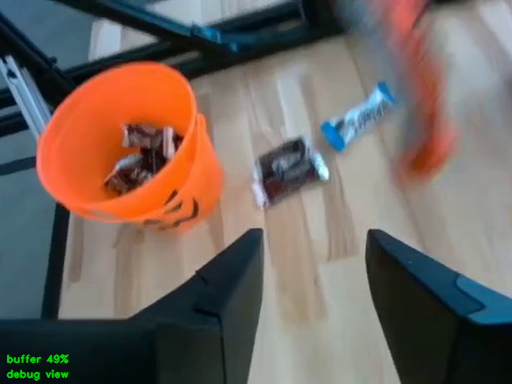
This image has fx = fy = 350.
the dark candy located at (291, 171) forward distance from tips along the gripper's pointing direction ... 25.0 centimeters
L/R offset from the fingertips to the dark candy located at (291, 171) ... 1.0 centimeters left
